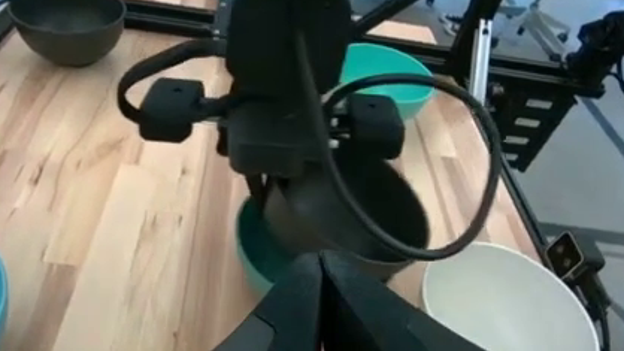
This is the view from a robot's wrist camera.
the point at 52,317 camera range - 15.4 inches.
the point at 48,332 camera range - 15.0 inches.
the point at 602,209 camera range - 84.4 inches.
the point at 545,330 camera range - 17.9 inches.
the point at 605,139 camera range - 102.9 inches.
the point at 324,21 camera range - 9.1 inches.
